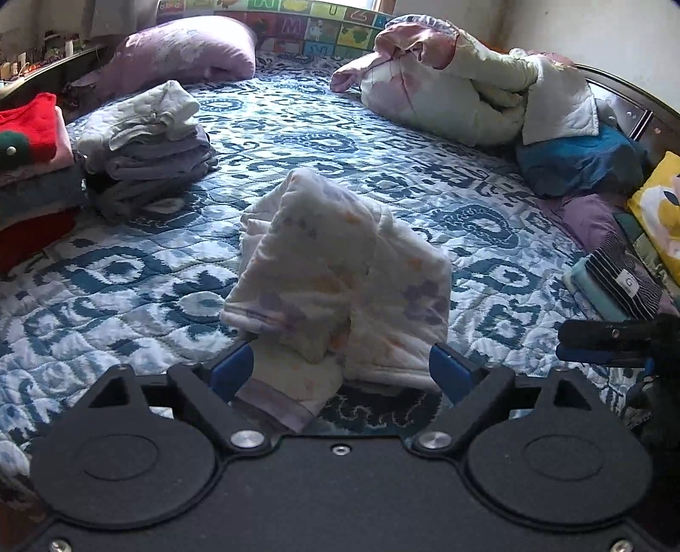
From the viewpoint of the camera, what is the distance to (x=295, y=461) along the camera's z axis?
0.056m

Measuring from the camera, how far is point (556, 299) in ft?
1.570

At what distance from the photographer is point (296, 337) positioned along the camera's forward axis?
296 millimetres

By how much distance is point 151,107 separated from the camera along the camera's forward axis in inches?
16.25

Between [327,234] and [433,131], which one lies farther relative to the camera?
[433,131]

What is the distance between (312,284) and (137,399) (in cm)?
23.1

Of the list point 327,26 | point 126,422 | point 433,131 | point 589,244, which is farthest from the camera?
point 327,26

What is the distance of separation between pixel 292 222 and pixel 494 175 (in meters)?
0.772

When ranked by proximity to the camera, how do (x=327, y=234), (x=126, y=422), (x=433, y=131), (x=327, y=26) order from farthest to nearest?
1. (x=327, y=26)
2. (x=433, y=131)
3. (x=327, y=234)
4. (x=126, y=422)

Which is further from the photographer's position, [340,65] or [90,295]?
[340,65]

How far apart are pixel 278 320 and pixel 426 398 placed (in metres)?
0.179

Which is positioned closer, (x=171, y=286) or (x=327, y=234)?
(x=327, y=234)

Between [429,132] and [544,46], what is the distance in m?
1.125

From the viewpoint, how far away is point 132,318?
0.305 meters

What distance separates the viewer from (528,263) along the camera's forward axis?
54.5 cm

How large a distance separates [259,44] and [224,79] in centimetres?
60.2

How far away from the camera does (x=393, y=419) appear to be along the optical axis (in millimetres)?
298

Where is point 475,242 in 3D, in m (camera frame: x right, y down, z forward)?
(0.250, -0.060, 0.551)

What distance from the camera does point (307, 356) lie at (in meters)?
0.299

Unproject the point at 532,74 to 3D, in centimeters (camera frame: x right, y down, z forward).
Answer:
(65.2, -67.9, 77.2)

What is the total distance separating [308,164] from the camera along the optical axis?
62.5cm

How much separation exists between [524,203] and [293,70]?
1274 millimetres

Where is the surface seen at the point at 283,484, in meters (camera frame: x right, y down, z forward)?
(-0.011, 0.039, 0.049)
